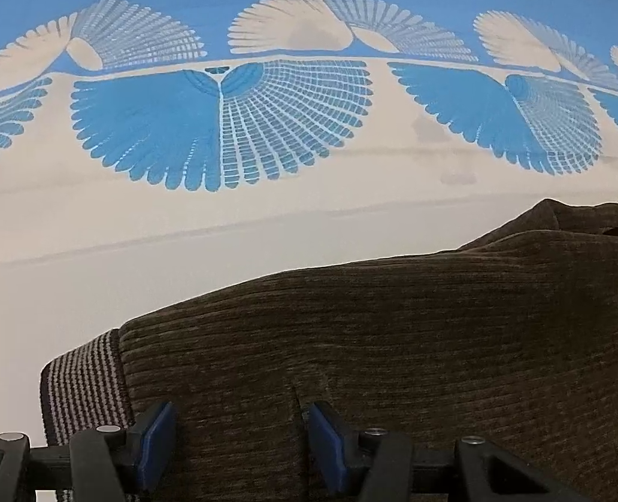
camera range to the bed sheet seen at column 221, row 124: 34.7cm
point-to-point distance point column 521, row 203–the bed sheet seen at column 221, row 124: 25.6cm
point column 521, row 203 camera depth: 34.5cm
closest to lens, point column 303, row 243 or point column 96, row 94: Point column 303, row 243
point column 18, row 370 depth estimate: 22.1cm
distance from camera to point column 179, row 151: 32.6cm
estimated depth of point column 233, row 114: 35.5cm
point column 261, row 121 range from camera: 35.4cm
